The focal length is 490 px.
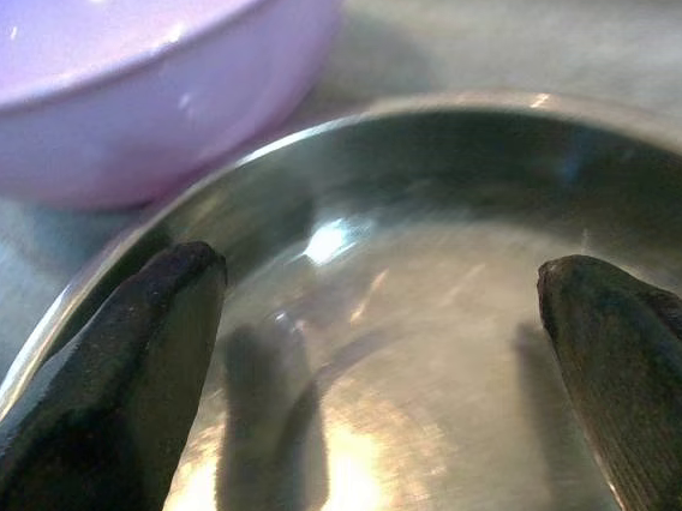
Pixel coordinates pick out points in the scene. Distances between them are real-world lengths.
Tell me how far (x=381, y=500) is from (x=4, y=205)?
0.141 meters

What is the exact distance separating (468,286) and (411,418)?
0.035 meters

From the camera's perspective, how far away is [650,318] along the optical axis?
0.236 feet

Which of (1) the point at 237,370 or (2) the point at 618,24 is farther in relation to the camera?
(2) the point at 618,24

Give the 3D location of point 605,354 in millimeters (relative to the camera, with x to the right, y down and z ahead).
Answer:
(42, 16, 77)

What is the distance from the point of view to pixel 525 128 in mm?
111

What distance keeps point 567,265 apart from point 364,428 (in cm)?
5.3

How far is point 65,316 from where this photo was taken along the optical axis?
103 mm

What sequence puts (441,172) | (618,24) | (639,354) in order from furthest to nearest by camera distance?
(618,24) → (441,172) → (639,354)

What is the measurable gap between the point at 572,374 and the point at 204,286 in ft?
0.225

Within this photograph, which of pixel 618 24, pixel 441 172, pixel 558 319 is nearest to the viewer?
pixel 558 319

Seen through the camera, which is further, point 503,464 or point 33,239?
point 33,239

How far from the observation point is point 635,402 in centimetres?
7.0

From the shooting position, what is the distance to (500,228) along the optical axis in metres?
0.123

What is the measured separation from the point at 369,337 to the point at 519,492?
0.043 m

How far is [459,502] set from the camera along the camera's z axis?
0.311 feet

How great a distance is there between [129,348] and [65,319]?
0.051m

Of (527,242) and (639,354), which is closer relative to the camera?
(639,354)

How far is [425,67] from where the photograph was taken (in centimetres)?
15.9

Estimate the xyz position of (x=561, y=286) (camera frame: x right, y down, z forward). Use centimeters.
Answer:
(4.2, 0.6, 9.3)

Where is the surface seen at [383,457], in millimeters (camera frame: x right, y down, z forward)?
(9, 41, 101)

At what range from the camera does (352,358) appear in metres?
0.114

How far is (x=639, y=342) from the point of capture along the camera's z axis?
6.9 centimetres
